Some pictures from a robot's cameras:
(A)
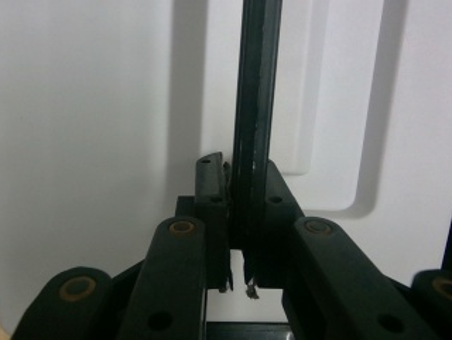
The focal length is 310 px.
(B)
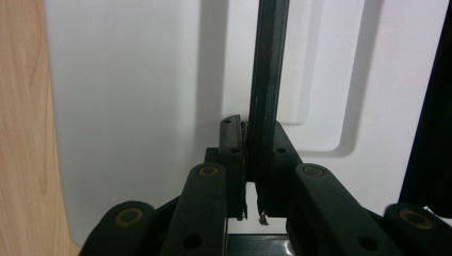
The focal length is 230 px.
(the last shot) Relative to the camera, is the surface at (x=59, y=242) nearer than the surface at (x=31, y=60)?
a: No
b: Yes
a

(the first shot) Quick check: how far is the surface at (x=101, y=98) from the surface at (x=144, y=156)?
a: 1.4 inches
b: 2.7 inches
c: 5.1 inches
a

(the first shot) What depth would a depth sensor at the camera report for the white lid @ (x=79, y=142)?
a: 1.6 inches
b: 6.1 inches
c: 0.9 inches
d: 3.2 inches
b

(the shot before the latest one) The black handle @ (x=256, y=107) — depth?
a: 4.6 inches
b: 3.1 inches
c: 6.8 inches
b

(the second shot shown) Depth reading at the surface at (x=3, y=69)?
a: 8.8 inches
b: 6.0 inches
a

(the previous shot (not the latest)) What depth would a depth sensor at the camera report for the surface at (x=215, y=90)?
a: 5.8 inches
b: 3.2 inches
a

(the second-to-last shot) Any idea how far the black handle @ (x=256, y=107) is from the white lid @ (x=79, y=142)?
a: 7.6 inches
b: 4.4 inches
b

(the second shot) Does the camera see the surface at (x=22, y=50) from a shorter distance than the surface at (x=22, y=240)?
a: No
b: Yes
b

